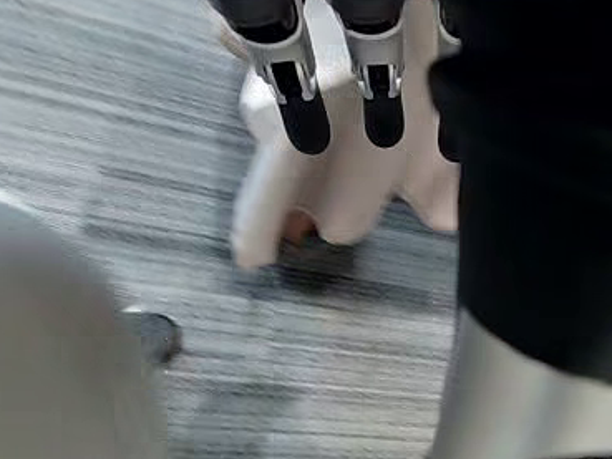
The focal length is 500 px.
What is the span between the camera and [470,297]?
0.218 feet

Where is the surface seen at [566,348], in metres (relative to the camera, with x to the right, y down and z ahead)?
(0.032, 0.015, 0.058)

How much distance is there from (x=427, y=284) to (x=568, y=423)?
1.802 feet

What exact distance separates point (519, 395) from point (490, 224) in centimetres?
2.4

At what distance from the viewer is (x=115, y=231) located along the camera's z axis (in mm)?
536

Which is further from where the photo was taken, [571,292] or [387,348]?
[387,348]

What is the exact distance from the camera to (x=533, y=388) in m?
0.06

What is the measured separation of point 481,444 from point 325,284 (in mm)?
505

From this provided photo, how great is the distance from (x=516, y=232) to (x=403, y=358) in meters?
0.55

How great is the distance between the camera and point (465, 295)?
6.8 centimetres

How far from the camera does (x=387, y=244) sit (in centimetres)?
59.9

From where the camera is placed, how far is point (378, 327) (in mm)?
577

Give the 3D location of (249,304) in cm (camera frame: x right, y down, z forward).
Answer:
(-5.7, 7.9, 55.3)

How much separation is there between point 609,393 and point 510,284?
2.0 centimetres

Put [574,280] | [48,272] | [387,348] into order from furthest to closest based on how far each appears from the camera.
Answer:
[387,348]
[48,272]
[574,280]

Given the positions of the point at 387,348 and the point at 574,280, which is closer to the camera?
the point at 574,280

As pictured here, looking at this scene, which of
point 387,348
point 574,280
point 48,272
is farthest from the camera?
point 387,348

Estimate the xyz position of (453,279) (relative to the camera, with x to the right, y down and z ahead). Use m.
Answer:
(0.185, 0.063, 0.608)

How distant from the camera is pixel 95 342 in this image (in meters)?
0.19

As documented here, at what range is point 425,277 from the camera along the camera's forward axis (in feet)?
1.97

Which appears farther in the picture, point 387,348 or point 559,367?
point 387,348

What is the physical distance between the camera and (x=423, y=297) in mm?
595
